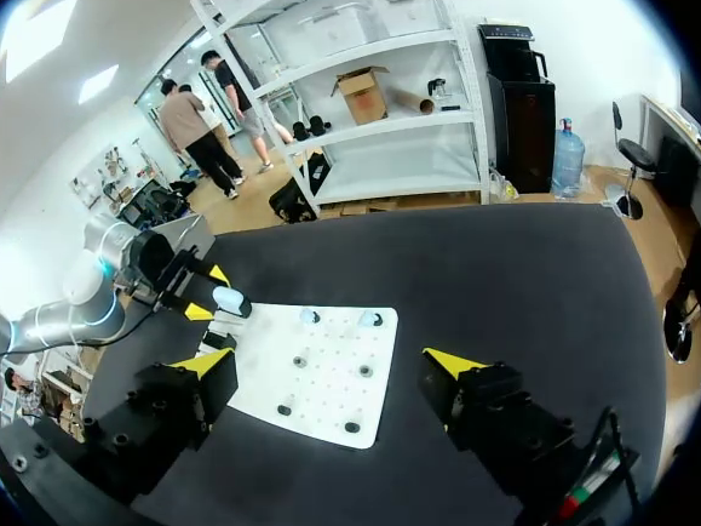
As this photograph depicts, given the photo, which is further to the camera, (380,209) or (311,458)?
(380,209)

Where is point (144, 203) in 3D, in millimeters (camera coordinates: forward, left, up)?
(2100, 2260, 676)

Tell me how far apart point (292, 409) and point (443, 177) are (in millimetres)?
1474

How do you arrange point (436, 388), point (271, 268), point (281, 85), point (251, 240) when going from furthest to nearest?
1. point (281, 85)
2. point (251, 240)
3. point (271, 268)
4. point (436, 388)

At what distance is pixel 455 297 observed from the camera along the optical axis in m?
0.277

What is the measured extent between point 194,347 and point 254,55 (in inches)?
90.68

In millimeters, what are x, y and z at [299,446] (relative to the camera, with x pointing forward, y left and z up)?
(217, 51, -195)

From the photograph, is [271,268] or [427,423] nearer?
[427,423]

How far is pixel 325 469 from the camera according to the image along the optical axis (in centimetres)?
19.4

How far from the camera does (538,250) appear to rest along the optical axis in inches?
10.66

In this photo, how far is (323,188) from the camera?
1.770 meters

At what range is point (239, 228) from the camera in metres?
2.171

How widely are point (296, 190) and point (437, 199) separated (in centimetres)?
101.6

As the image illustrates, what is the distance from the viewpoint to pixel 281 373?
10.99 inches

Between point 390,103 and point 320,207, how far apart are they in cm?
88.6

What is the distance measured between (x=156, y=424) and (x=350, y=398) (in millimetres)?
222

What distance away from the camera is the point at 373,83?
3.355 feet

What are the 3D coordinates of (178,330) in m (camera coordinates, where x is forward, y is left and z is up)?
(0.402, 0.330, -0.131)

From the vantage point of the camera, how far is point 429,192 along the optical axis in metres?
1.417

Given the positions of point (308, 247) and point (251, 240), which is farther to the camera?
point (251, 240)

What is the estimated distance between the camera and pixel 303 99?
154.2 cm

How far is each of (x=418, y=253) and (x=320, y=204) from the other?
149.5cm

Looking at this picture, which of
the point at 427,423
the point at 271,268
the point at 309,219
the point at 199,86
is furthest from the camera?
the point at 199,86
